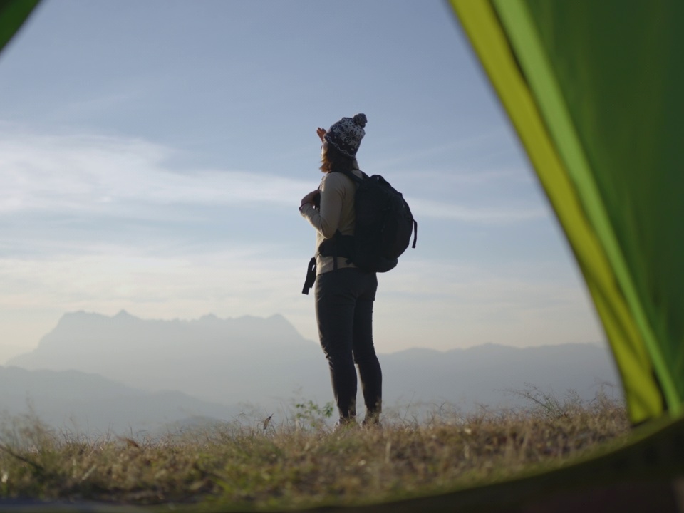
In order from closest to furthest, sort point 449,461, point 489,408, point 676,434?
point 676,434, point 449,461, point 489,408

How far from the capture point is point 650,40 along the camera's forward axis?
2008mm

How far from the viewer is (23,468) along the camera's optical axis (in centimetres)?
271

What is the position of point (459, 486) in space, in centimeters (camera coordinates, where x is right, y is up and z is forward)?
(32, -63, 179)

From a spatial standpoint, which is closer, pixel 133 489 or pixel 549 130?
pixel 549 130

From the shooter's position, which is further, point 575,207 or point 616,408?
point 616,408

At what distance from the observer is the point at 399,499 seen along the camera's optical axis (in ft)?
5.82

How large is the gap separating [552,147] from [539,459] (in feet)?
3.64

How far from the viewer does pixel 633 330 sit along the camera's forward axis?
2.08m

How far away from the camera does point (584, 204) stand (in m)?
2.10

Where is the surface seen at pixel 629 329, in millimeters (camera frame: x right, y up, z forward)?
(908, -231, 2088)

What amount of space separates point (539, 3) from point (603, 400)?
274 cm

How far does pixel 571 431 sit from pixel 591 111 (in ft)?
5.05

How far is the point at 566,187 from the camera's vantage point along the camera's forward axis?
2.14 meters

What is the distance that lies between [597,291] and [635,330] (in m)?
0.17

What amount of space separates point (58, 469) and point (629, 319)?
229 cm

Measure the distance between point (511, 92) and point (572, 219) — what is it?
467 millimetres

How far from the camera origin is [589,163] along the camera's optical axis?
2032mm

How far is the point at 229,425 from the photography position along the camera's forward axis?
374 centimetres

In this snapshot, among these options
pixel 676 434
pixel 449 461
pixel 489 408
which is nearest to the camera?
pixel 676 434

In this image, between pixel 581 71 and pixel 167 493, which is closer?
pixel 581 71

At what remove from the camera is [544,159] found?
2.17m

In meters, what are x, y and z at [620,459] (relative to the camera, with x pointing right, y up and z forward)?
(0.76, -0.56, 1.80)
